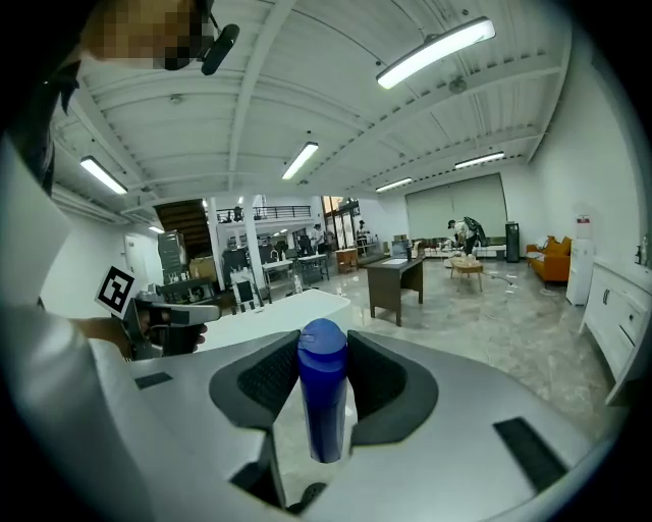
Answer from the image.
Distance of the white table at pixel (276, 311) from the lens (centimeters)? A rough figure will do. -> I'd say 140 centimeters.
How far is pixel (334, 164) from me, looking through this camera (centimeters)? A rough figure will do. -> 287 centimeters or so.
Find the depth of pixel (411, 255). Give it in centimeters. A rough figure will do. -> Depth: 188 centimeters.
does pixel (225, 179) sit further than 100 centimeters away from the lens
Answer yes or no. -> Yes
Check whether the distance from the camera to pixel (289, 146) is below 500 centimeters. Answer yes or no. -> Yes
